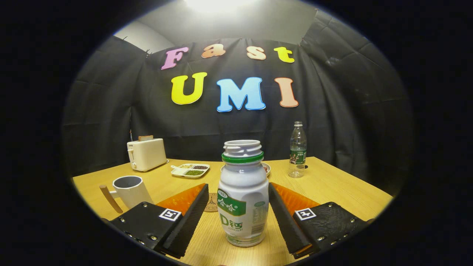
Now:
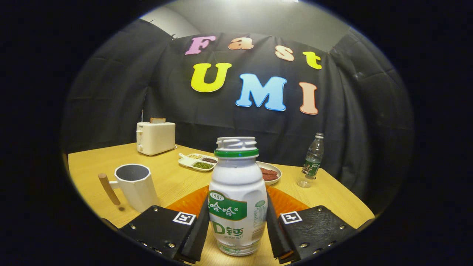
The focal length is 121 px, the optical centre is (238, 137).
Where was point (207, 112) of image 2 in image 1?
[191, 123]
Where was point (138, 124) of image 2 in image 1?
[128, 143]
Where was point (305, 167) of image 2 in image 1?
[292, 157]
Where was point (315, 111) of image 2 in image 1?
[296, 103]
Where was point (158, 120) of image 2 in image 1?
[146, 138]
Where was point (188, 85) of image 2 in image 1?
[169, 99]
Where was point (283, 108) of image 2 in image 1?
[263, 106]
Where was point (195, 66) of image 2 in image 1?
[172, 80]
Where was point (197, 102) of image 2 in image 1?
[180, 115]
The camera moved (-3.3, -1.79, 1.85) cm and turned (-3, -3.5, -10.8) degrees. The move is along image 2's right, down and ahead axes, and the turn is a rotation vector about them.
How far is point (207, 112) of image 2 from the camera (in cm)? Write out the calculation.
In image 1: (191, 123)
Lens distortion: too large to triangulate
Depth by eye ≈ 73.8 cm
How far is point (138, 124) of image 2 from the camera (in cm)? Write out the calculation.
In image 1: (128, 143)
Lens distortion: too large to triangulate
Depth by eye ≈ 41.9 cm
